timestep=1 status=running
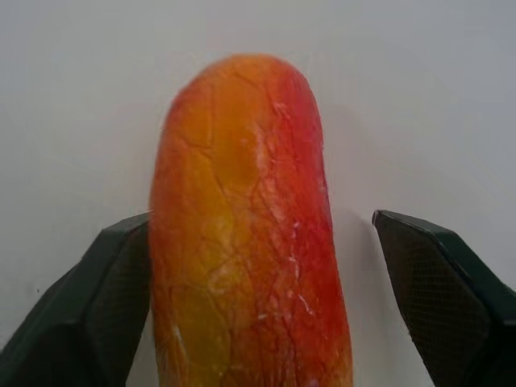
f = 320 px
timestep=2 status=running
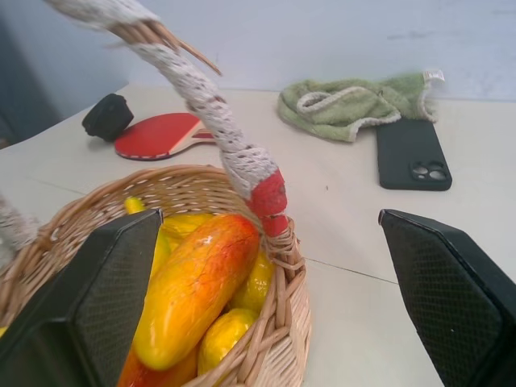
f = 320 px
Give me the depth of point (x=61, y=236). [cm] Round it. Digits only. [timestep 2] 23
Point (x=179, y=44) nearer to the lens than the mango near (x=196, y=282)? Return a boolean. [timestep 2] true
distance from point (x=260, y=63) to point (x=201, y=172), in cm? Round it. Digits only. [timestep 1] 3
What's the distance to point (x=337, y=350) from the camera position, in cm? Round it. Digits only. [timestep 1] 7
